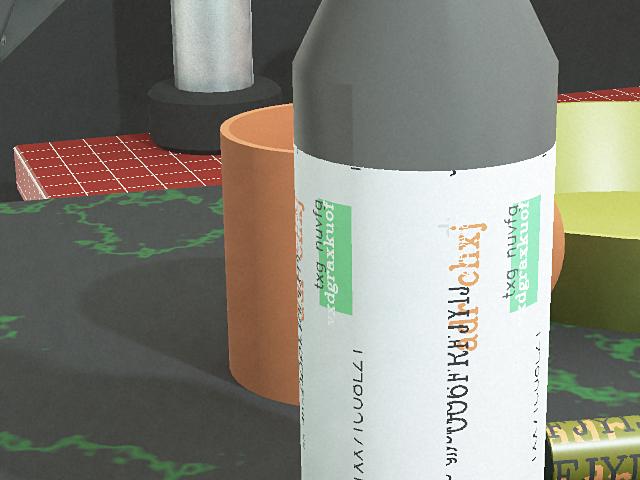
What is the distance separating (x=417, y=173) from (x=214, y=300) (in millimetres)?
266

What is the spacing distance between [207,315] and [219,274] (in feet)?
0.165

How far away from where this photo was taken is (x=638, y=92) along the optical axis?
950 millimetres

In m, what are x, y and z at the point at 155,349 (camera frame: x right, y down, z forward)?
(-0.062, 0.041, 0.511)

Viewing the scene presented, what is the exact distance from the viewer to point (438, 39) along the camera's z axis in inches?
11.86

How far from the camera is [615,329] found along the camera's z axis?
1.705ft

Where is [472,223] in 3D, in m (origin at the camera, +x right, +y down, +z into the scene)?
(0.035, -0.004, 0.310)

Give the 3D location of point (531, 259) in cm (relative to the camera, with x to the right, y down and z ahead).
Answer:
(5.0, 0.5, 32.3)

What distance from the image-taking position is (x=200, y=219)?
2.205 feet

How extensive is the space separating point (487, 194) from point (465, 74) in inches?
1.12

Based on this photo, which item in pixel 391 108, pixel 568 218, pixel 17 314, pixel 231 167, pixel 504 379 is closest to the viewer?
pixel 391 108

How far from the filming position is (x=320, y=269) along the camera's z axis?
1.070 feet

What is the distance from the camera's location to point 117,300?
56.3cm

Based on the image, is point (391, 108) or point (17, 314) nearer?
point (391, 108)

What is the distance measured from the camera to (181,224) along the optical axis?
0.664 m

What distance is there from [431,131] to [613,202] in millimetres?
390

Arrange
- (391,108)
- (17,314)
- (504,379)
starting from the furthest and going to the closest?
(17,314)
(504,379)
(391,108)

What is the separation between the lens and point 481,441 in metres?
0.328

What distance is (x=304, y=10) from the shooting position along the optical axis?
93.4cm

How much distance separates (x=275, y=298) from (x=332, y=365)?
12.4cm

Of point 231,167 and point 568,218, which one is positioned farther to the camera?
point 568,218

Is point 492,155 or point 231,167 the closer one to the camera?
point 492,155

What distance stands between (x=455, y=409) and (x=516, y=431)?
0.066 ft
